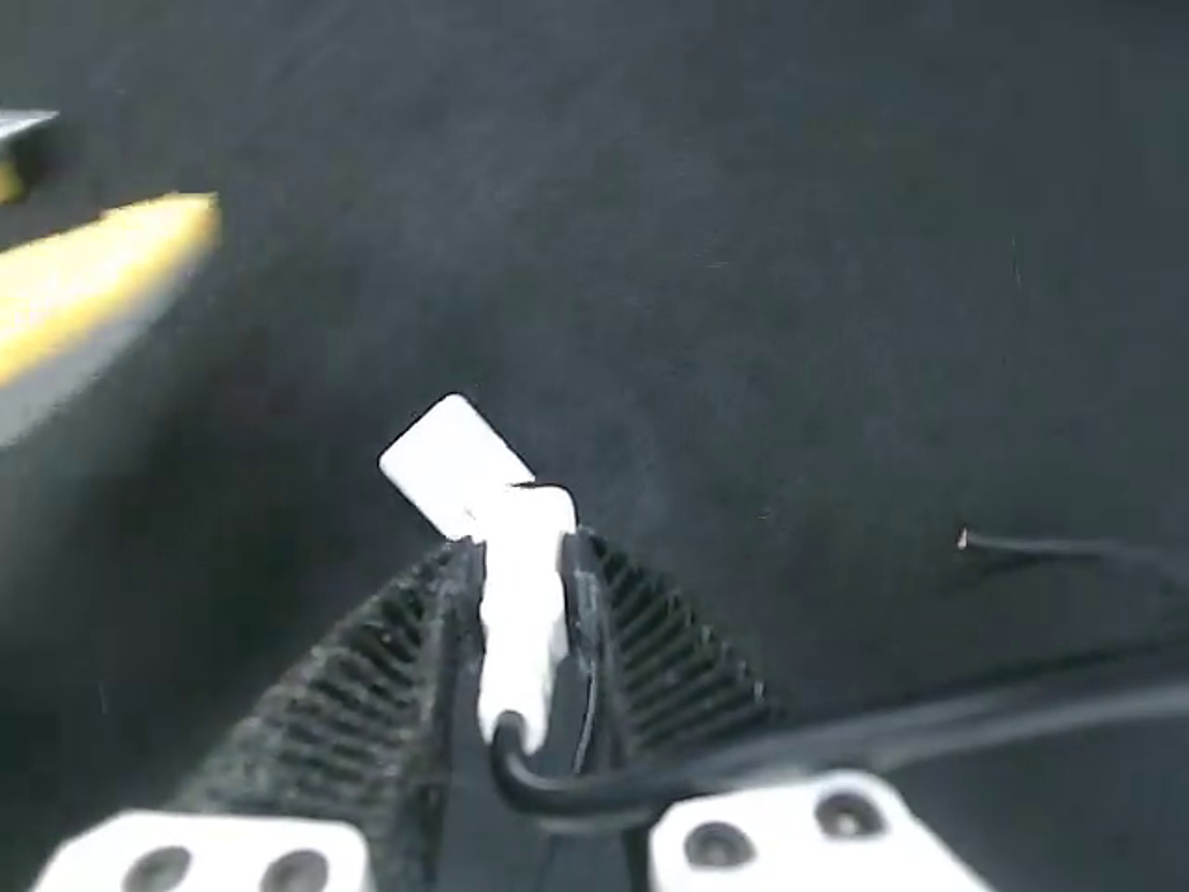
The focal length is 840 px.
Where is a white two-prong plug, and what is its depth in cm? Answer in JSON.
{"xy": [522, 604], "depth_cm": 12.2}
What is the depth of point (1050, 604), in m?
0.28
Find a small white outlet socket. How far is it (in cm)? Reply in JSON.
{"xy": [443, 458], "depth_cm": 25.4}
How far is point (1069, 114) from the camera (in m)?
0.29
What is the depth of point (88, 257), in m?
0.16
